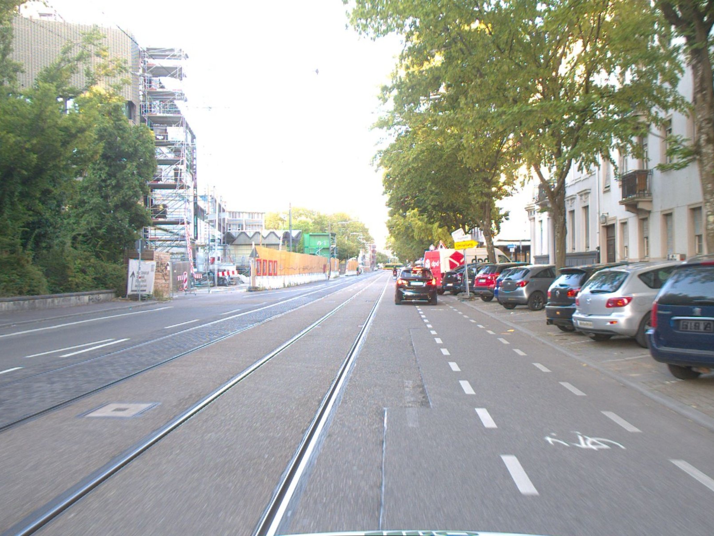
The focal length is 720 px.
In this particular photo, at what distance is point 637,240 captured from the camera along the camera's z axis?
2874 cm

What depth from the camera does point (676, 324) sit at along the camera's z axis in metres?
8.70

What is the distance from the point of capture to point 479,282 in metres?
31.2

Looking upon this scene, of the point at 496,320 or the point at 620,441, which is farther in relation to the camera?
the point at 496,320

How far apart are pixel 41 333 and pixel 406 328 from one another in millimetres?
10051

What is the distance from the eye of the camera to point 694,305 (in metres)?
8.52

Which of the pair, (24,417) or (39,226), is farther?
(39,226)

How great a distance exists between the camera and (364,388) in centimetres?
923

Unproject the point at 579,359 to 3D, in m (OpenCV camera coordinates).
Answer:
(3.77, 1.48, 12.11)

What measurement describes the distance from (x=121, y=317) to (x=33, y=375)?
15630 mm

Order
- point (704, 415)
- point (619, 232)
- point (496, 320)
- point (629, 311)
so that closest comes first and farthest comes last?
point (704, 415) → point (629, 311) → point (496, 320) → point (619, 232)

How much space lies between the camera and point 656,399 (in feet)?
27.9

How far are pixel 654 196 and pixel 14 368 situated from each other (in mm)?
22701

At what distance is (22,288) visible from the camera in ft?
94.8

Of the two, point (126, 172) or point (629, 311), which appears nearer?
point (629, 311)

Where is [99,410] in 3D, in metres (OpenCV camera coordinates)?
(-2.86, 1.51, 8.13)

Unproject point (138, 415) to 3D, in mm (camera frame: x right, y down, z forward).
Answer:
(-2325, 1490, 7774)

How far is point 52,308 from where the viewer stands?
3019 centimetres

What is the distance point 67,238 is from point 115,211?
275 centimetres

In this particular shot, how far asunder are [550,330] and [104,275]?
25575 mm

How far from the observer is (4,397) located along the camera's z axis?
8967 mm

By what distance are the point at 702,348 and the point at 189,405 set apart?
19.8ft

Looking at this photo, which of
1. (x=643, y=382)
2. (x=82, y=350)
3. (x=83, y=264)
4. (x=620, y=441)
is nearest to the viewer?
(x=620, y=441)
